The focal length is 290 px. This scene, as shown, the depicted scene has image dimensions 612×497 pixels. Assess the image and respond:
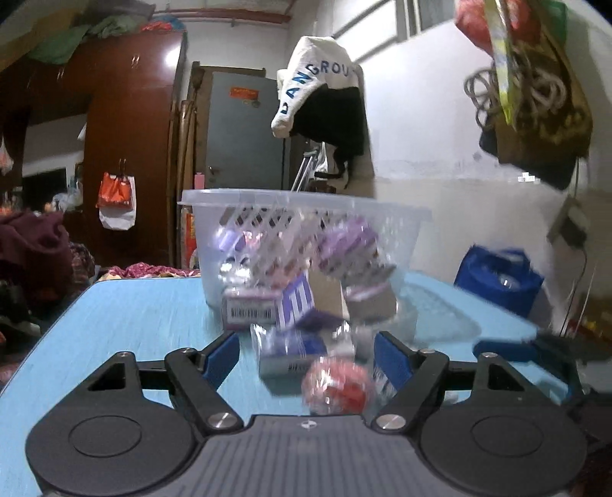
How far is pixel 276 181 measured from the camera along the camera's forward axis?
8.879 ft

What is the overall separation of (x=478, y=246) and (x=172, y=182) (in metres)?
2.332

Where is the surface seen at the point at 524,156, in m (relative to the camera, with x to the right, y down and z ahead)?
(0.452, -0.239, 0.424)

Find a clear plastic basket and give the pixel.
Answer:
(306, 206)

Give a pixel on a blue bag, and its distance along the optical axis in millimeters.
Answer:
(497, 279), 638 millimeters

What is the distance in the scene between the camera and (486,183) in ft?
2.376

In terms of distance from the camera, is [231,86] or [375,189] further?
[231,86]

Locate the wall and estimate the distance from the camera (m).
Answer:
(398, 108), 1.062 m

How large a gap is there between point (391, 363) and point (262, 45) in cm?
335.5

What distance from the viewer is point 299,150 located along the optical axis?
2470 millimetres

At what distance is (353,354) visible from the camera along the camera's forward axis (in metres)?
0.198

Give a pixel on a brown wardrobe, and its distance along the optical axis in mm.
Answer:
(126,133), 1776 mm

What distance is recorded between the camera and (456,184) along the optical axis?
845 millimetres

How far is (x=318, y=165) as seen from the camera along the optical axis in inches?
59.35

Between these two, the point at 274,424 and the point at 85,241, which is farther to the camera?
the point at 85,241

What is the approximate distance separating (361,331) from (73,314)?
313 mm

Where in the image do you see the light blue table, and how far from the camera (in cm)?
[126, 317], 26.2 cm

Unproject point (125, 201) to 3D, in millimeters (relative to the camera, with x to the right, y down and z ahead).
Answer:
(-1420, -553, 1872)

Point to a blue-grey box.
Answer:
(290, 355)

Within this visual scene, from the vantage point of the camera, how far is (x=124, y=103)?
5.501 feet

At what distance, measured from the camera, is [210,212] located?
0.876 feet

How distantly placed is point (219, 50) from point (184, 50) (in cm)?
43.0

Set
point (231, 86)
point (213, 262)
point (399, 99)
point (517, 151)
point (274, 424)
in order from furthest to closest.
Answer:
point (231, 86) → point (399, 99) → point (517, 151) → point (213, 262) → point (274, 424)
